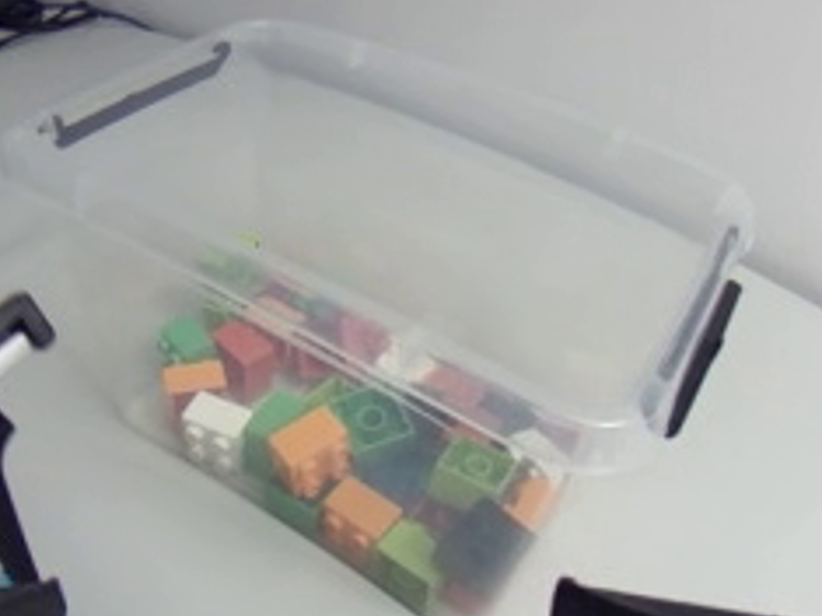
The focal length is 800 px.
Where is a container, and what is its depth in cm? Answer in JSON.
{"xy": [400, 264], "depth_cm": 43.0}
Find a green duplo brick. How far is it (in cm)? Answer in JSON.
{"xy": [470, 474], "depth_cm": 26.3}
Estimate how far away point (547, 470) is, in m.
0.236
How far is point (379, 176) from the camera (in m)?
0.408
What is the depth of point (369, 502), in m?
0.318
